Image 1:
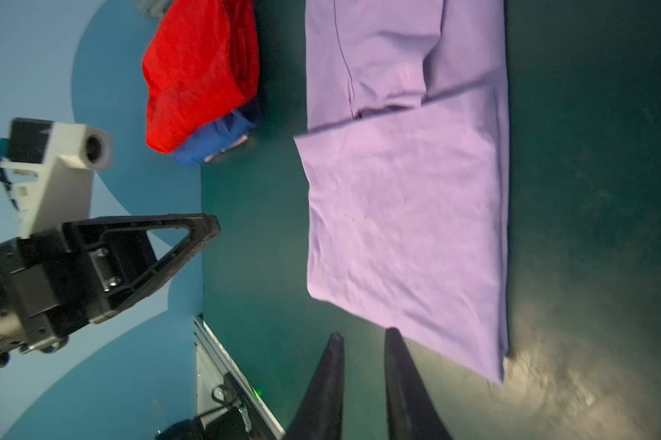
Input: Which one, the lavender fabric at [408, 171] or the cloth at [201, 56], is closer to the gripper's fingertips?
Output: The lavender fabric
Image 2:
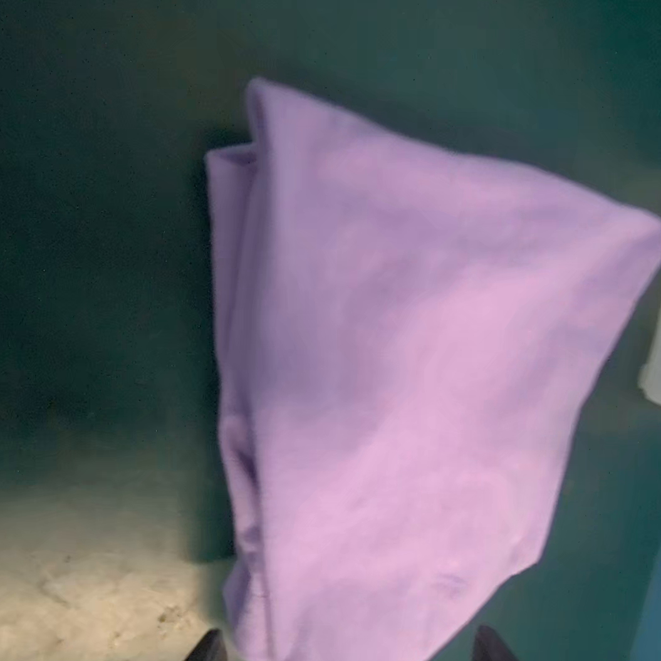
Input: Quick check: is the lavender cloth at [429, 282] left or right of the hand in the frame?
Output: Right
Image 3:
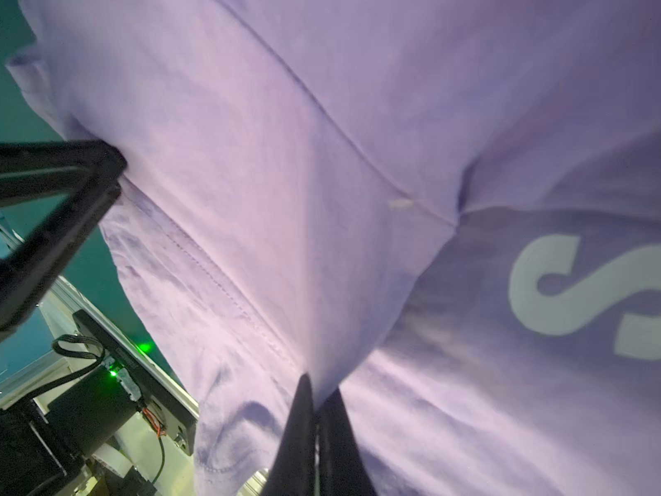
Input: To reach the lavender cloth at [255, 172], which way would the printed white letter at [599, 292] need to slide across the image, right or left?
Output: Left
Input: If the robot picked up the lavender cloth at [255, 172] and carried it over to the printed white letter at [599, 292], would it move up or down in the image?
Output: Down
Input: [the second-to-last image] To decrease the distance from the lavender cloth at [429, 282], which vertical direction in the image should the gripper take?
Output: Up
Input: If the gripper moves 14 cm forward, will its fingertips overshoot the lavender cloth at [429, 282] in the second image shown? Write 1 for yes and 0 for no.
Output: 1
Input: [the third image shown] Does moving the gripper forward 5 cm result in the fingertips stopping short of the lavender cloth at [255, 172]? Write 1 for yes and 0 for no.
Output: 0
